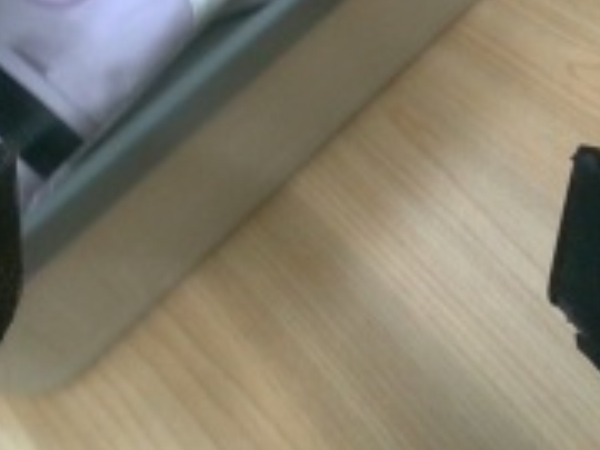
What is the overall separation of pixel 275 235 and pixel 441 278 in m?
0.054

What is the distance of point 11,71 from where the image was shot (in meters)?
0.196

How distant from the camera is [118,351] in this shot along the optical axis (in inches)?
9.13

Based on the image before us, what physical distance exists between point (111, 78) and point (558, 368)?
151mm

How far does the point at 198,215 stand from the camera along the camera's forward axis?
0.705 ft

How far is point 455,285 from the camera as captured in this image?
0.229 m

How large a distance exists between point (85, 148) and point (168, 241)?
3.7cm

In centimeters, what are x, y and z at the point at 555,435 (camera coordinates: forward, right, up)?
(20.9, 6.7, -5.6)

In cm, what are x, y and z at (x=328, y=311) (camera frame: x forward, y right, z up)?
(23.0, 0.8, -2.6)

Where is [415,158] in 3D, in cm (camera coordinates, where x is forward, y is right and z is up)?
(24.9, 3.8, 2.3)

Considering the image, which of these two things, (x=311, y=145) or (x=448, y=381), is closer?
(x=448, y=381)

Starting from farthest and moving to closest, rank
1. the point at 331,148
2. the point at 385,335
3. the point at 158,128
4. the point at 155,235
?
the point at 331,148, the point at 385,335, the point at 155,235, the point at 158,128

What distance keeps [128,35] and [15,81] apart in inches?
1.41

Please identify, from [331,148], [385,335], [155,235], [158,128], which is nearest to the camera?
[158,128]

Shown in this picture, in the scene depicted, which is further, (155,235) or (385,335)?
(385,335)

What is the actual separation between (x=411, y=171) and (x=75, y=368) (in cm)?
12.6

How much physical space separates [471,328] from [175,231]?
0.300 ft

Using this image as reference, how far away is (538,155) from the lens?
0.805 ft

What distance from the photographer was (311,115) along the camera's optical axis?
22.8cm

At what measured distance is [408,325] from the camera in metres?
0.226

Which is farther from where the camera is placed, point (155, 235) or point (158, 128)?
point (155, 235)

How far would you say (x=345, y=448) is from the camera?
213 millimetres

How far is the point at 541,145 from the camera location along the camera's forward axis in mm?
247
